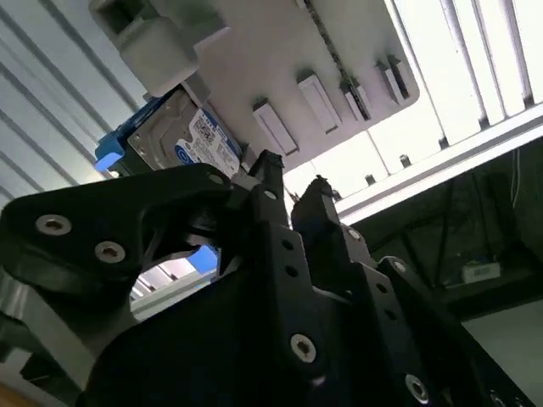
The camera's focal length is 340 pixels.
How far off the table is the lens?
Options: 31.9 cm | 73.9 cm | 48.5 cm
31.9 cm

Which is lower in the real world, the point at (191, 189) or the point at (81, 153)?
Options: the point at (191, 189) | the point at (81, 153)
the point at (81, 153)

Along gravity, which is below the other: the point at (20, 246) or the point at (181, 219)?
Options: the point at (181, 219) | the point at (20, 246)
the point at (181, 219)

